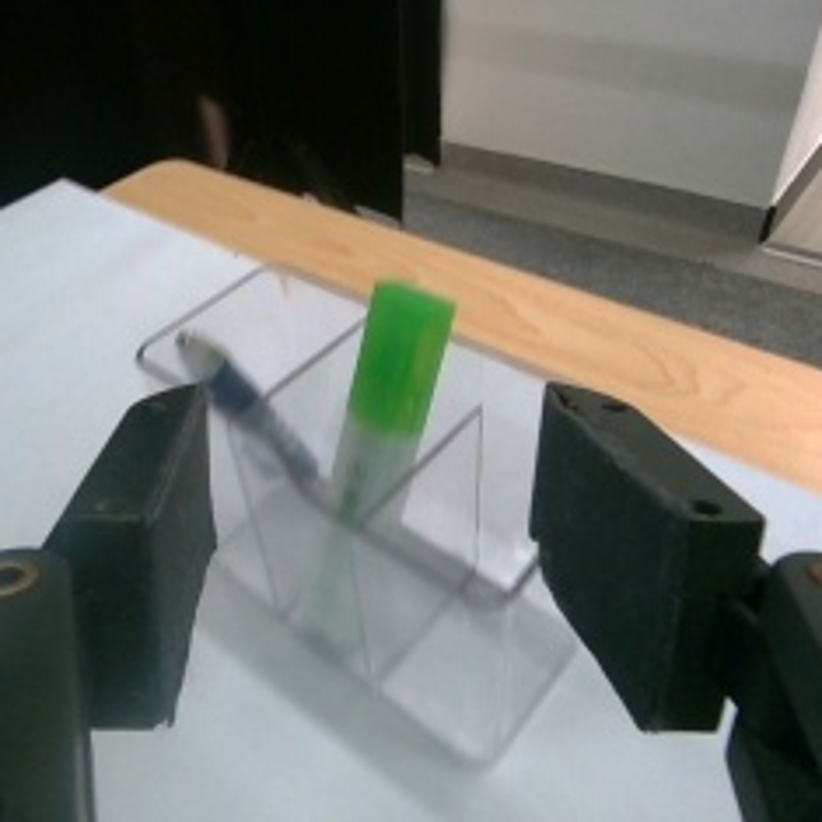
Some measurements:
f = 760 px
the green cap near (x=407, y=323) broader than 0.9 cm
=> yes
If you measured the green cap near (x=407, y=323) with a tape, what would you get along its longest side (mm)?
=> 39 mm
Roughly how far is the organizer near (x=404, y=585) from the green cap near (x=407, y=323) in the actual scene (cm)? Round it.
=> 7 cm
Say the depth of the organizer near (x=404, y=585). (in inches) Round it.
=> 7 in
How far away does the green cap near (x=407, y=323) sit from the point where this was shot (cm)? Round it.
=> 21 cm
